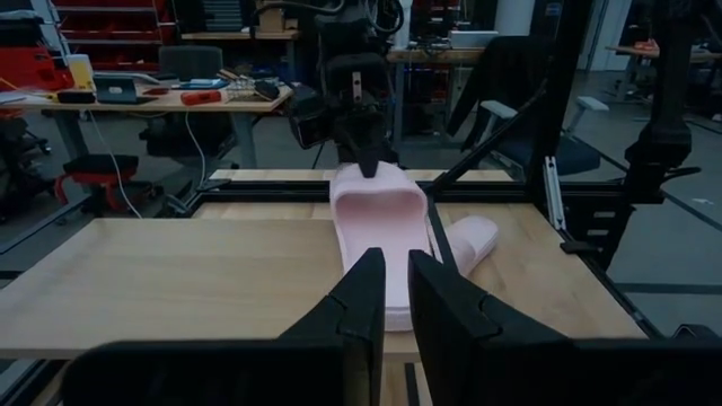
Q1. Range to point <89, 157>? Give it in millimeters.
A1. 2778mm.

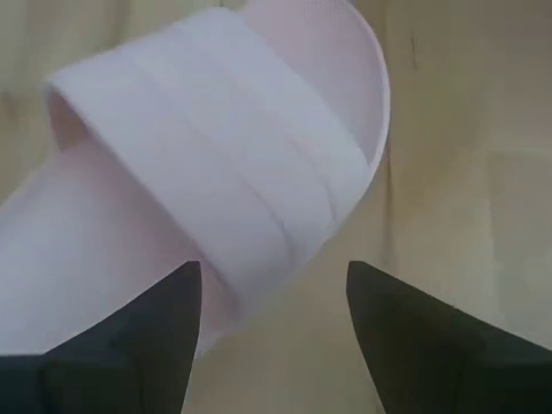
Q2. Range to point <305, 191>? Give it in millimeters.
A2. 121mm.

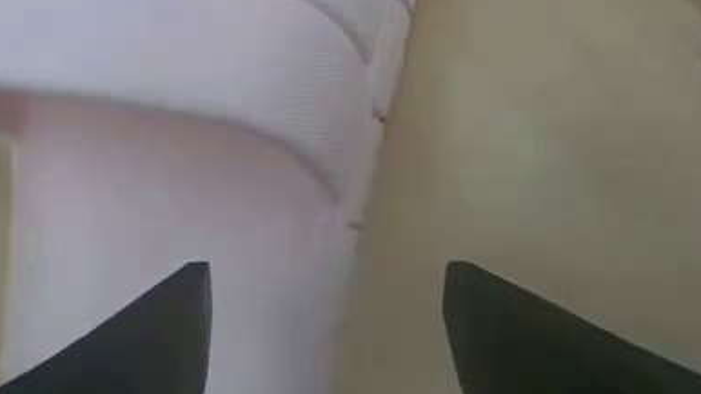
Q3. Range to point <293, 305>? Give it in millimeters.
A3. 136mm.

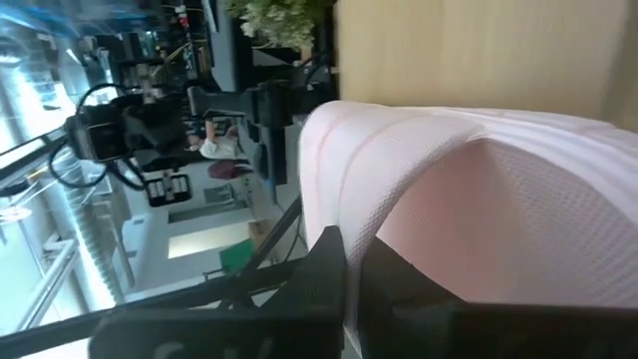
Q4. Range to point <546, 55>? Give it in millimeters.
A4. 121mm.

